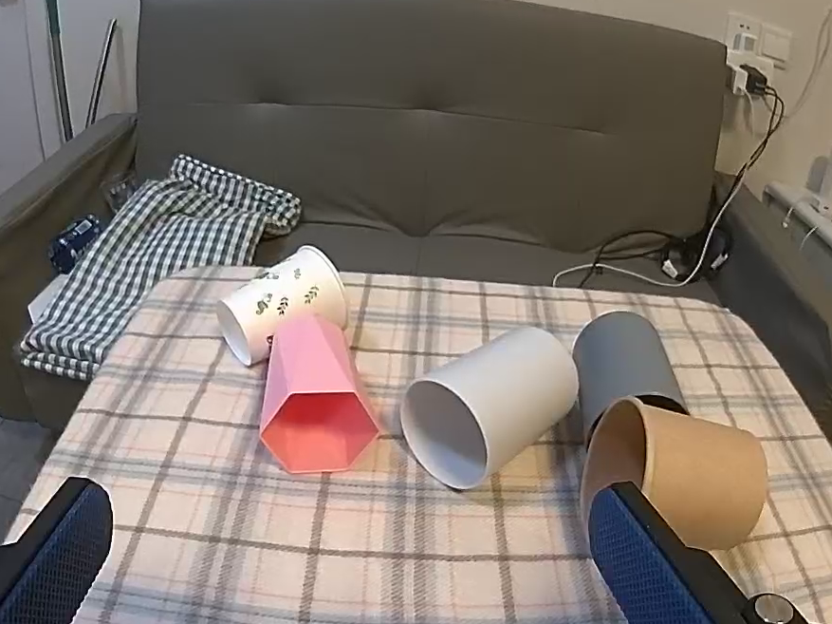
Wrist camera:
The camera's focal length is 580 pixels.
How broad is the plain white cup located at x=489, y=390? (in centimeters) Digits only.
6.4
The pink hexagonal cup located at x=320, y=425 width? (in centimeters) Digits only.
5.7
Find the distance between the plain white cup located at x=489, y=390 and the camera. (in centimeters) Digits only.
31.5
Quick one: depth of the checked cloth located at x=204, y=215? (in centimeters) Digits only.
98.3
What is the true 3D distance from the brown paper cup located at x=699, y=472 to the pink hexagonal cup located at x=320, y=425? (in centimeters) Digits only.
21.6
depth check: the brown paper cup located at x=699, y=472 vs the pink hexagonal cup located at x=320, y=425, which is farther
pink hexagonal cup
